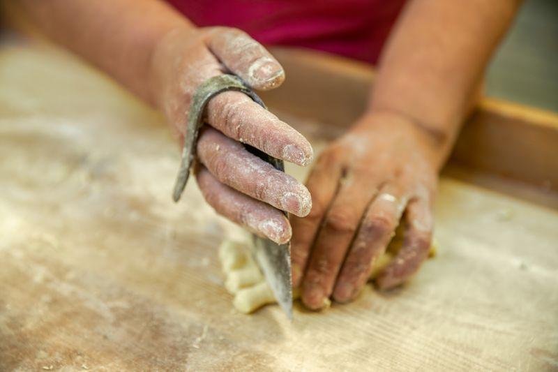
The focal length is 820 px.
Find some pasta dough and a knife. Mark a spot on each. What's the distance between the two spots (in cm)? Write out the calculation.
Pasta dough: at (254, 280), depth ~ 53.0 cm
Knife: at (262, 246), depth ~ 51.8 cm
Difference across the image ~ 2.4 cm
Depth difference = 53.0 - 51.8 = 1.2 cm
Total distance = sqrt(difference across the image**2 + depth difference**2) = sqrt(2.4**2 + 1.2**2) = 2.7 cm
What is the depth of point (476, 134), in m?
0.669
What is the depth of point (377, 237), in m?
0.511
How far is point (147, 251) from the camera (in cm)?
56.1
